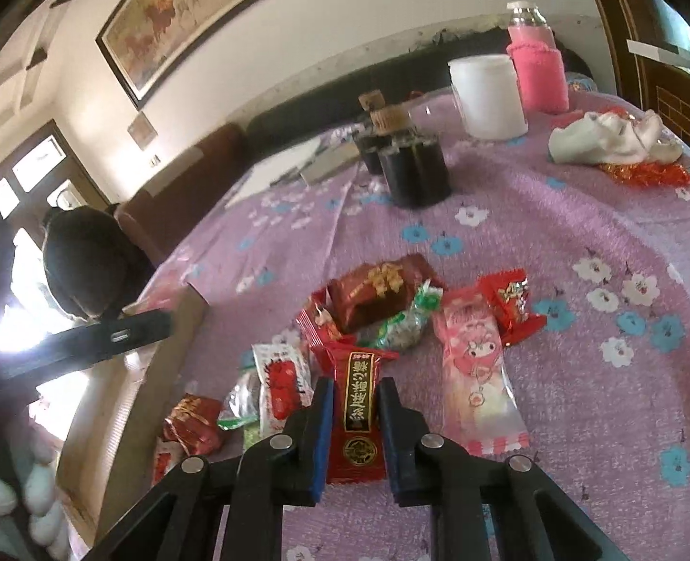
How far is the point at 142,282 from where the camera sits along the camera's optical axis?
130.8cm

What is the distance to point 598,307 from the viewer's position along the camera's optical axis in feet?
0.390

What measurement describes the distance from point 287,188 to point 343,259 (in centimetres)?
26.7

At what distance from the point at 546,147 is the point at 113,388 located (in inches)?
23.75

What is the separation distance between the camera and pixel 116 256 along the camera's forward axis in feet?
3.753

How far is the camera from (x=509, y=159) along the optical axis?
228mm

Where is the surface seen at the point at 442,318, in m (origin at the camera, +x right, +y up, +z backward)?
(0.052, -0.020, -0.151)

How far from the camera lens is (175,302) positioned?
0.894 feet

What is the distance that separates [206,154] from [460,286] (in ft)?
5.605

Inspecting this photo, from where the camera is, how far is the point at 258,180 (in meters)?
0.578

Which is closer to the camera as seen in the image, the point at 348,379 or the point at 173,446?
the point at 348,379

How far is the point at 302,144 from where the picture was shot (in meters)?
0.618

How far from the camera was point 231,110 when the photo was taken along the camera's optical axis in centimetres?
163.9

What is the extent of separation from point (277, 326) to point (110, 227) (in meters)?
1.476

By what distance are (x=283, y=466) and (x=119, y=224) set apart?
1.587 meters

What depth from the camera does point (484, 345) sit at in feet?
0.413

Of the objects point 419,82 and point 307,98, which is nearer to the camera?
point 419,82

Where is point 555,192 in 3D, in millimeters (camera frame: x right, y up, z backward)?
(158, 72, -174)

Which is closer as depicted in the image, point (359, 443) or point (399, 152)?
point (359, 443)

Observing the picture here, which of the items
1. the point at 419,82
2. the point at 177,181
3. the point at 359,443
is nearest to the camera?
the point at 359,443

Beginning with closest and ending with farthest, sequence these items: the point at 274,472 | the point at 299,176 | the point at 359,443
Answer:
the point at 274,472 < the point at 359,443 < the point at 299,176

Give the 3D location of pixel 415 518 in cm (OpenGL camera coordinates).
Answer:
(3.1, -10.4, -9.5)

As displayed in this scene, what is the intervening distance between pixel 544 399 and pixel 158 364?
0.960ft
